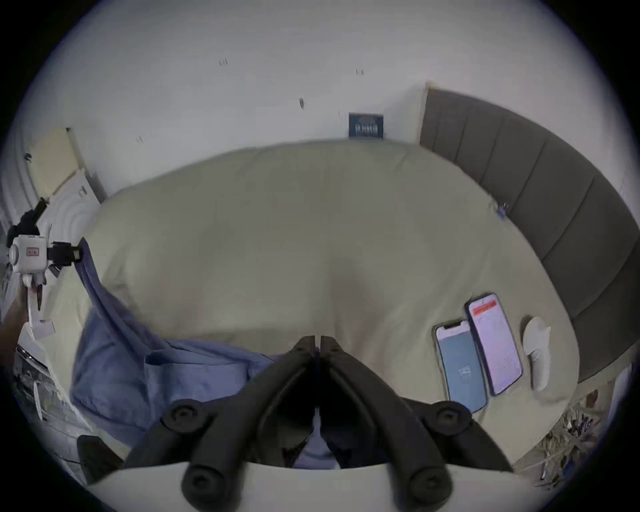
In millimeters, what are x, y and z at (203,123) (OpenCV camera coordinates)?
(-583, -661, 674)

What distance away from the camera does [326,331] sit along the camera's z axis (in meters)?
0.241

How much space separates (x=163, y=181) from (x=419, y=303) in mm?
1151

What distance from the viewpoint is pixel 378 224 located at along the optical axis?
360 millimetres

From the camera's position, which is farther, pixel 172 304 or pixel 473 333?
pixel 172 304

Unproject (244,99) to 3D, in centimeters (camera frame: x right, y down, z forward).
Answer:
(-35.1, -72.5, 63.1)

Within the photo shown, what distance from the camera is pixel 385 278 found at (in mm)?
284

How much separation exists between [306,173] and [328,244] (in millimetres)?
300

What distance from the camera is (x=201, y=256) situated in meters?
0.333

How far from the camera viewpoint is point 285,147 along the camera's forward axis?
755 millimetres

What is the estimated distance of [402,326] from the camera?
236 mm

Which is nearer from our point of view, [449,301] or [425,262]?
[449,301]

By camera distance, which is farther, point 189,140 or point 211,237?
point 189,140

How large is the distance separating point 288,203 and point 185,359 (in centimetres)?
36.8

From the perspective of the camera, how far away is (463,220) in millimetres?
343

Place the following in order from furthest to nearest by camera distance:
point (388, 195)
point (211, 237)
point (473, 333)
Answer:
1. point (388, 195)
2. point (211, 237)
3. point (473, 333)

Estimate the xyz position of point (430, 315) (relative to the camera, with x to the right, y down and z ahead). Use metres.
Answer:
(0.162, 0.087, 0.240)

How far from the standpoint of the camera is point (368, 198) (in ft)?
1.368

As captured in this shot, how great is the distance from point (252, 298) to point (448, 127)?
85.5 cm

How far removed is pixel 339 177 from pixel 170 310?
0.506 m

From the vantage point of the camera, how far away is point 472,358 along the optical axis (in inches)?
7.39

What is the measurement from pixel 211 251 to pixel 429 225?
1.461ft

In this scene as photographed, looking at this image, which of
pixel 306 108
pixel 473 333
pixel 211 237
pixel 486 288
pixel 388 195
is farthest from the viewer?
pixel 306 108
